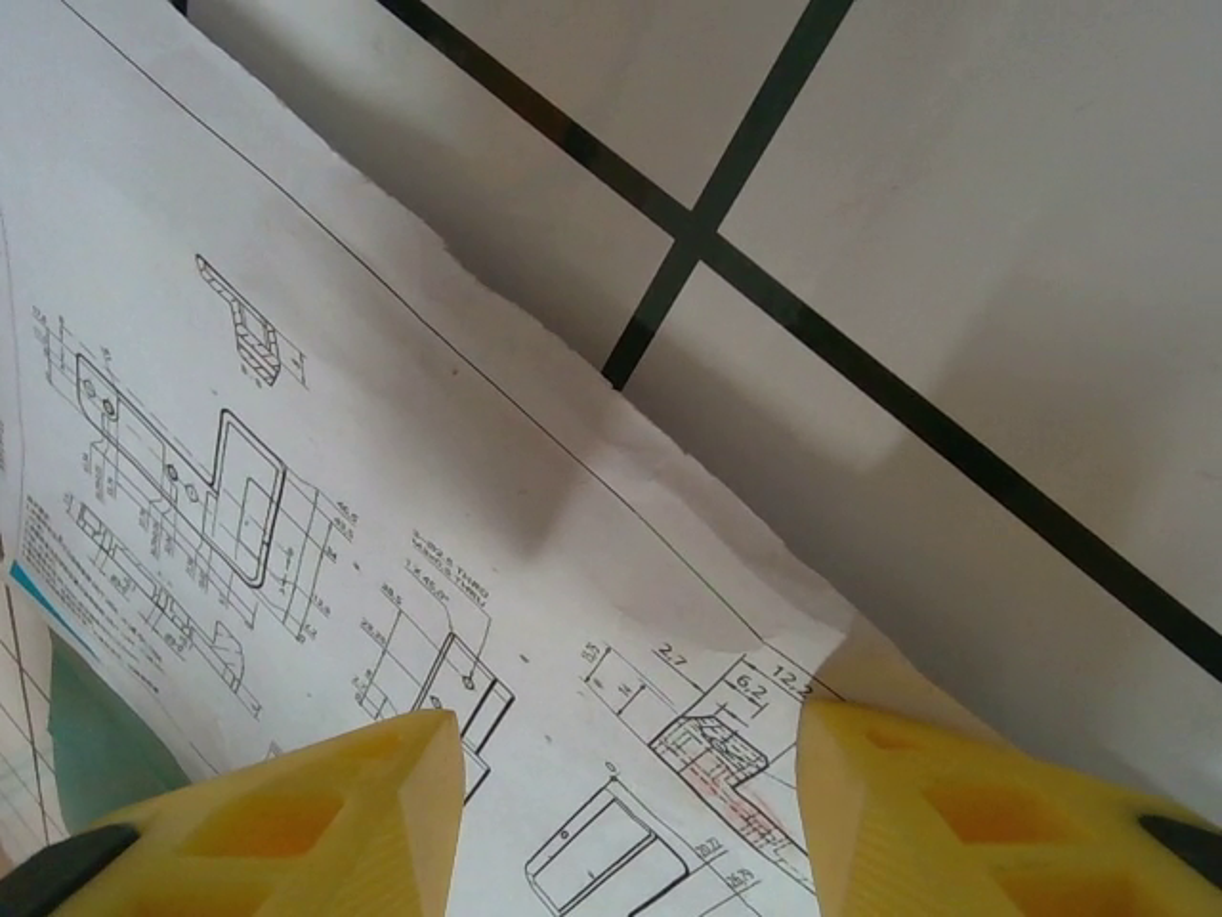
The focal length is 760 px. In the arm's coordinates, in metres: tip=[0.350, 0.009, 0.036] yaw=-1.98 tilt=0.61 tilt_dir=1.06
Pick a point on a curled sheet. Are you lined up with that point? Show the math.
Curled sheet: at (384, 524)
Going straight down, the gripper lands at: (712, 653)
Offset right in the picture ≈ -0.067 m
Offset up in the picture ≈ 0.004 m
Picture right, in the arm's axes = (cos(yaw), sin(yaw)) = (cos(-1.98), sin(-1.98)) = (-0.398, -0.917)
Picture up, in the arm's axes = (-sin(yaw), cos(yaw)) = (0.917, -0.398)
Move = offset right · picture right + offset up · picture up = -0.067 · (-0.398, -0.917) + 0.004 · (0.917, -0.398) = (0.030, 0.060) m
Goal = tip + move = (0.350, 0.009) + (0.030, 0.060) = (0.380, 0.069) m
Length of the move = √(0.030² + 0.060²) = 0.067 m
Lined up (within 0.02 m)? 0.067 ≥ 0.02, so no
